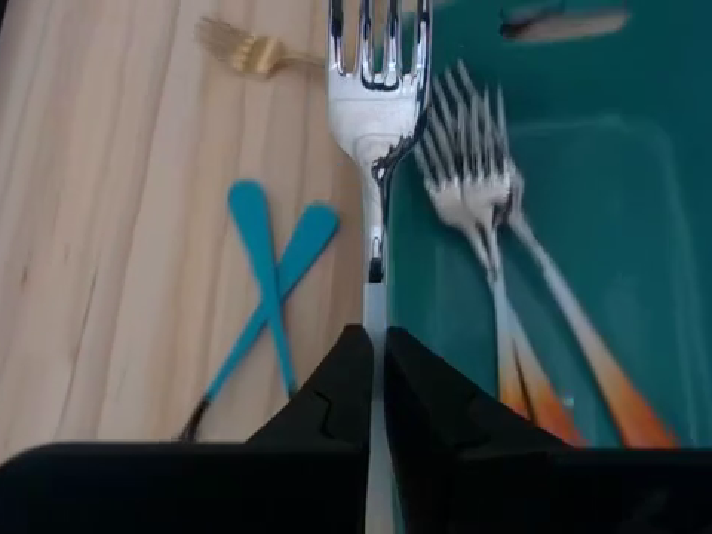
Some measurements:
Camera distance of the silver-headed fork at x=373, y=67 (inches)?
4.2 inches
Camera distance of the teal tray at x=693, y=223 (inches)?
8.4 inches
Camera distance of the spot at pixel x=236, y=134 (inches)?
10.6 inches
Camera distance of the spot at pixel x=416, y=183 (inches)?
8.9 inches
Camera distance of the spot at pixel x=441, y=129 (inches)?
8.4 inches
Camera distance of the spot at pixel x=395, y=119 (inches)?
4.1 inches
